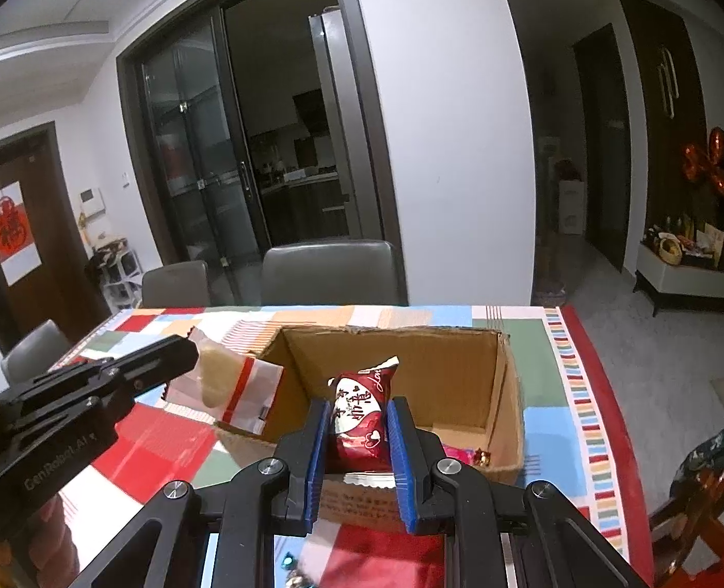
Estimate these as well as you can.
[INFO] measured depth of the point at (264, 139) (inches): 136
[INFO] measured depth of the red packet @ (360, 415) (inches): 4
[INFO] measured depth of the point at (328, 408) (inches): 4
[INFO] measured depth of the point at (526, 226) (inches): 47
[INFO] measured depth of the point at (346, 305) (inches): 27
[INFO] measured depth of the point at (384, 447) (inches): 4
